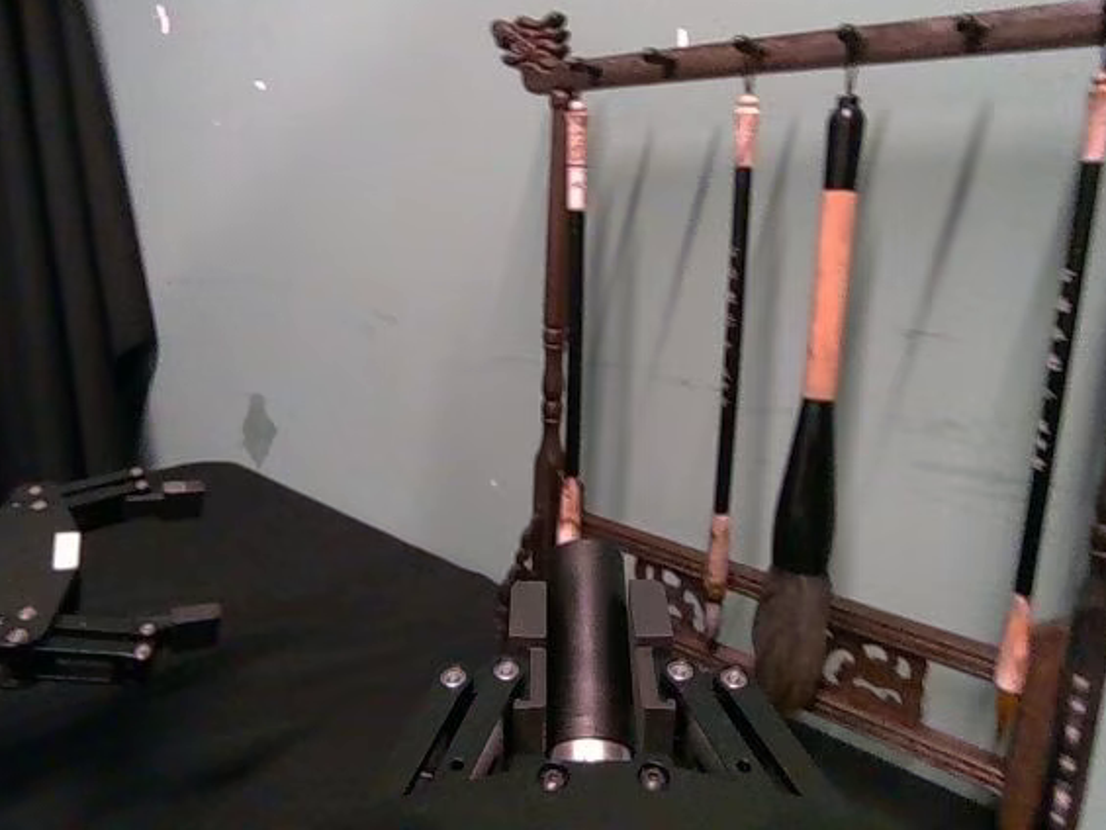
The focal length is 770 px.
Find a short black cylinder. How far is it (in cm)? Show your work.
Location: (588, 619)
Endpoints: (549, 649), (629, 649)
Apparent span = 629 - 549 = 80 px
Actual span ≈ 1.5 cm
Depth = focal length * actual span / apparent span = 770 * 1.5 / 80 = 14.4 cm
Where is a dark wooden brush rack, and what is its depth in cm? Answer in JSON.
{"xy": [1036, 780], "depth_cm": 27.6}
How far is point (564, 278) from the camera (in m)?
0.389
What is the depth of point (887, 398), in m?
0.355
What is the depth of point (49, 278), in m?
0.834
